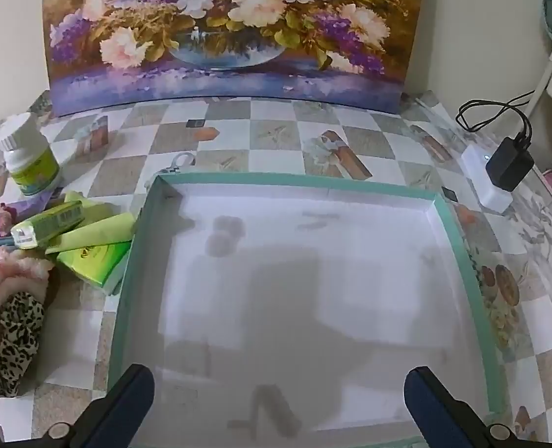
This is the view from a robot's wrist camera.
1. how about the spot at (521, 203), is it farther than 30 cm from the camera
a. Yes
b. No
a. Yes
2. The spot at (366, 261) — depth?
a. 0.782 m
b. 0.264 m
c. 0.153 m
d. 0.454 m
b. 0.264 m
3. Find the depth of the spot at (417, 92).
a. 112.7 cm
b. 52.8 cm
b. 52.8 cm
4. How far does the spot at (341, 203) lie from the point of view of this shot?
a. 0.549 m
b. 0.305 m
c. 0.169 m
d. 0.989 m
b. 0.305 m
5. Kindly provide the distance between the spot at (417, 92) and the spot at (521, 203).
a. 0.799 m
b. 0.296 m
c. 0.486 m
b. 0.296 m
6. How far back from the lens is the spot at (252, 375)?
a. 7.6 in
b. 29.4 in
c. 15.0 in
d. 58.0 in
a. 7.6 in
